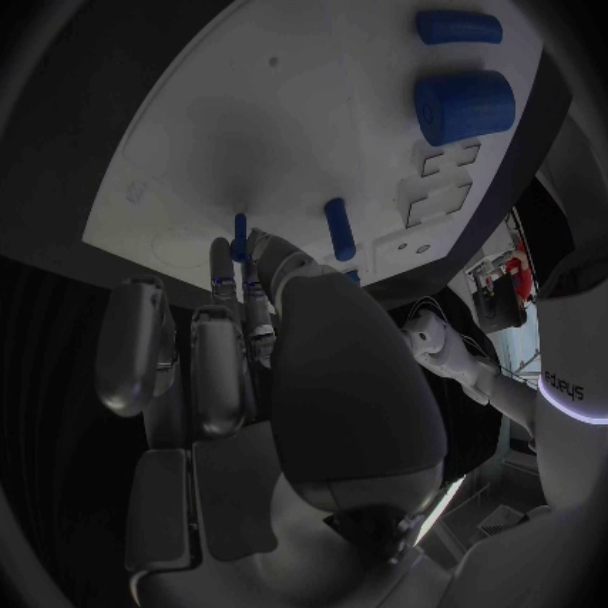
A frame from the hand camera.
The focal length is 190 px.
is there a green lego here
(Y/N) N
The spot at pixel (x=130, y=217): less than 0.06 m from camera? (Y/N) N
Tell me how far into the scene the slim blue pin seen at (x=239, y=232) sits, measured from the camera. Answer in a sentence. The photo places the slim blue pin seen at (x=239, y=232) at a depth of 0.128 m.
